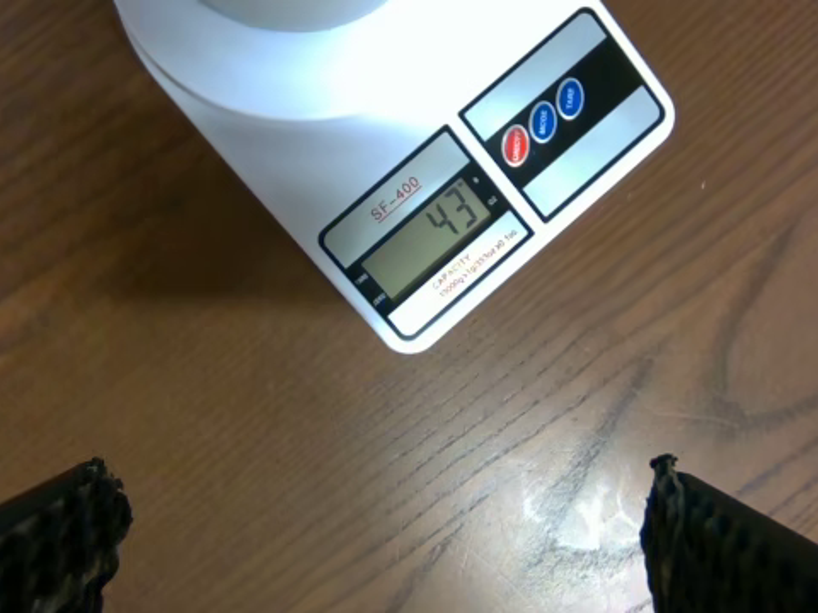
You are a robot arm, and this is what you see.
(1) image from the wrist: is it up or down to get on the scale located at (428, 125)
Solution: up
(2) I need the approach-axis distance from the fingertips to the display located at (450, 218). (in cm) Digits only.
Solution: 13.9
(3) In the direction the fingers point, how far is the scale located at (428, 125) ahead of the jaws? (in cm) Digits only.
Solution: 15.1
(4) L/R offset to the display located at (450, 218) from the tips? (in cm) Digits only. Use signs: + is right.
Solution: 2.4
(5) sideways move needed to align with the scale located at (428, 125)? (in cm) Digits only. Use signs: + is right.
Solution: 1.5
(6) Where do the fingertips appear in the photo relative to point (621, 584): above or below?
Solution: above
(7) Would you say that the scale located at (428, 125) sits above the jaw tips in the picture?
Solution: yes
